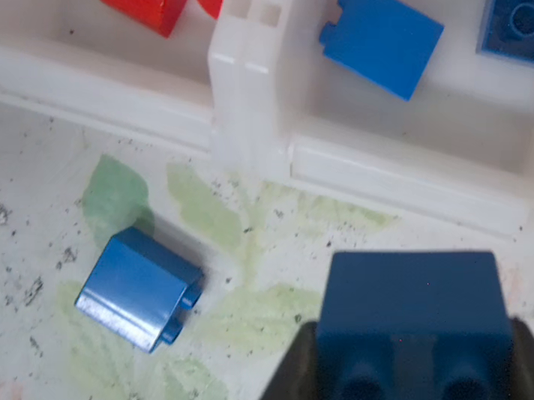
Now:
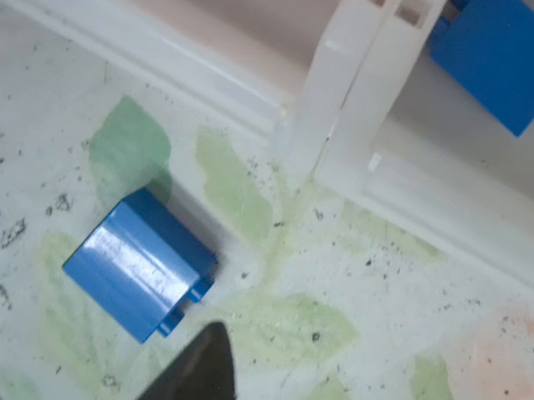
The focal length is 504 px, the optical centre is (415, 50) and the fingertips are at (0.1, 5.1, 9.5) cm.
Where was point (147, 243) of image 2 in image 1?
[139, 269]
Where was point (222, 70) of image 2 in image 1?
[169, 107]
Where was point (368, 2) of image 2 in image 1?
[236, 18]
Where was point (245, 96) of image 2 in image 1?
[191, 123]
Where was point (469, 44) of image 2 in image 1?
[353, 37]
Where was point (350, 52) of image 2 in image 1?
[233, 59]
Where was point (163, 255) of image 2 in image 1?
[153, 275]
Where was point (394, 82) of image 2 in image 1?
[271, 73]
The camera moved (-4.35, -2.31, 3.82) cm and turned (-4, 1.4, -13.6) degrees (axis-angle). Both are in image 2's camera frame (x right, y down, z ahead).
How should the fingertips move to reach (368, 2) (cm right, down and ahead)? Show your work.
Same point in image 1: (236, 18)
Lens distortion: small
Corrected for the turn = (236, 18) rotated by (4, -1.4, 13.6) degrees = (237, -61)
Parallax in x = 237 - 368 = -131 px
Pixels from centre = 237 - 415 = -178 px
Depth = (focal length × move right - pixels from centre × move ahead) / parallax = (504 × (-4.35) - (-178) × 3.82) / (-131) = (-2192.4 - (-679.96)) / (-131) = -1512.44 / (-131) = 11.5 cm
Right of the camera = (x - centre x) × depth / focal length = (368 - 415) × 11.5 / 504 = -1.1 cm
Down from the camera = (y - centre y) × depth / focal length = (2 - 50) × 11.5 / 504 = -1.1 cm
From the fingertips = (right, down, depth) - fingertips = (-1.1, -1.1, 11.5) - (0.1, 5.1, 9.5) = (-1.2, -6.2, 2.0) cm
Between the fingers? no
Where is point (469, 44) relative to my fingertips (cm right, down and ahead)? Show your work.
Same point in image 1: (353, 37)
Lens distortion: small
Corrected for the turn = (353, 37) rotated by (4, -1.4, 13.6) degrees = (349, -14)
Parallax in x = 349 - 469 = -120 px
Pixels from centre = 349 - 415 = -66 px
Depth = (focal length × move right - pixels from centre × move ahead) / parallax = (504 × (-4.35) - (-66) × 3.82) / (-120) = (-2192.4 - (-252.12)) / (-120) = -1940.28 / (-120) = 16.2 cm
Right of the camera = (x - centre x) × depth / focal length = (469 - 415) × 16.2 / 504 = 1.7 cm
Down from the camera = (y - centre y) × depth / focal length = (44 - 50) × 16.2 / 504 = -0.2 cm
From the fingertips = (right, down, depth) - fingertips = (1.7, -0.2, 16.2) - (0.1, 5.1, 9.5) = (1.6, -5.3, 6.7) cm
Between the fingers? no
